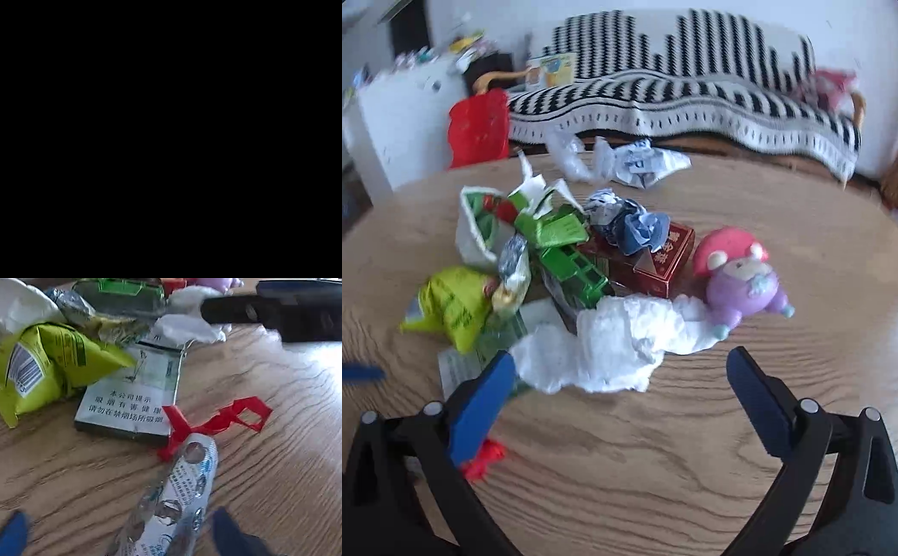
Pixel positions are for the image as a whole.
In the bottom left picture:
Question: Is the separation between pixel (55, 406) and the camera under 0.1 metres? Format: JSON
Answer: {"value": false}

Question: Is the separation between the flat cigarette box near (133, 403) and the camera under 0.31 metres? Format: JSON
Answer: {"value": true}

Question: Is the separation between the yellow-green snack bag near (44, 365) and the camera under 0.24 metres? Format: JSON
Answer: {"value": true}

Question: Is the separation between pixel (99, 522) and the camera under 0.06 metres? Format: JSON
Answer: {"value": false}

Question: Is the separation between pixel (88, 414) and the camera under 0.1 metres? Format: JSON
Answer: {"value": false}

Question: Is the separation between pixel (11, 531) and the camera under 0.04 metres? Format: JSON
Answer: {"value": false}

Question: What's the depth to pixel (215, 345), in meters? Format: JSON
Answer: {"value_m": 0.228}

